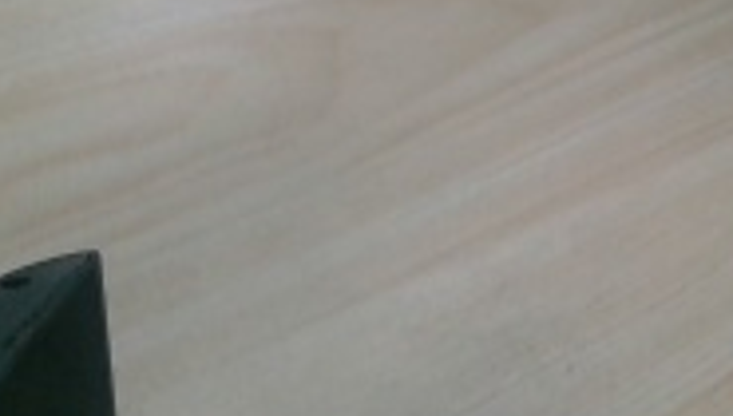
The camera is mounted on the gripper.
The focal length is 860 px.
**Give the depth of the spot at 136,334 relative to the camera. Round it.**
roughly 15 cm

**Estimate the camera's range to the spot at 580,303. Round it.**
roughly 17 cm

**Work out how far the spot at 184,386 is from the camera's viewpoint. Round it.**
roughly 15 cm

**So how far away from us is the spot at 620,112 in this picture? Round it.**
roughly 20 cm

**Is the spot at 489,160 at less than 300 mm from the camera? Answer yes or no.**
yes

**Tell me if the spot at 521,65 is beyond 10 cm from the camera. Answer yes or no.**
yes

